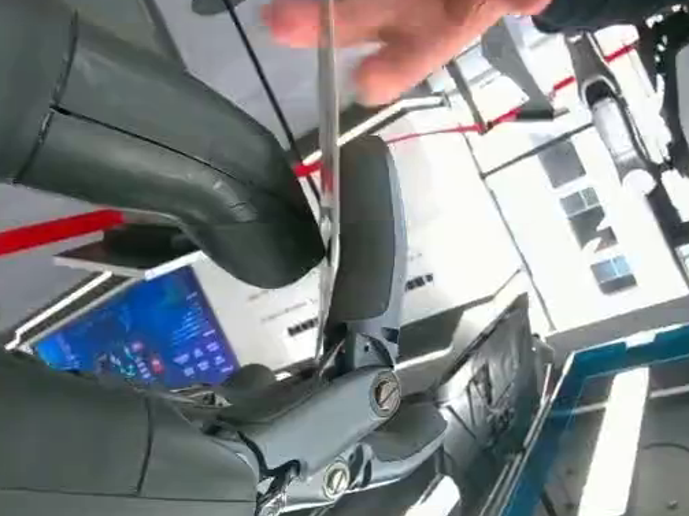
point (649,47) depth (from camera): 1.69 m
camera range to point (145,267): 1.06 m
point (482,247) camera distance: 5.37 m
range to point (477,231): 5.39 m
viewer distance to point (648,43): 1.69 m
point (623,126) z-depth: 1.74 m
